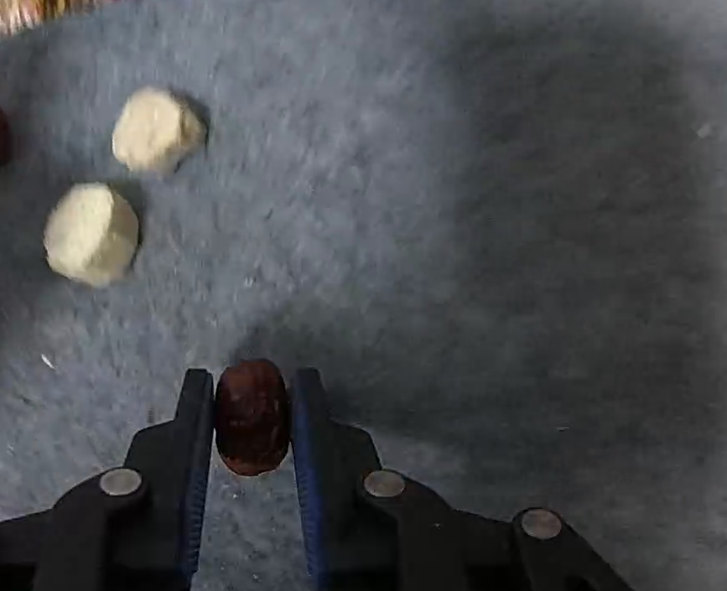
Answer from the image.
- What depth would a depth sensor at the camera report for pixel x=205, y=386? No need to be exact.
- approx. 11 centimeters
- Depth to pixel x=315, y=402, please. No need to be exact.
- approx. 11 centimeters
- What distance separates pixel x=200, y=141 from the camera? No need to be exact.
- approx. 14 centimeters
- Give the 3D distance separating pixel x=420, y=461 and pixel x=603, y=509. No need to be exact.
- approx. 5 centimeters
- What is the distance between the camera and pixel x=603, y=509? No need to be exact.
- approx. 11 centimeters
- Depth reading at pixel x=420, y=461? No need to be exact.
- approx. 12 centimeters
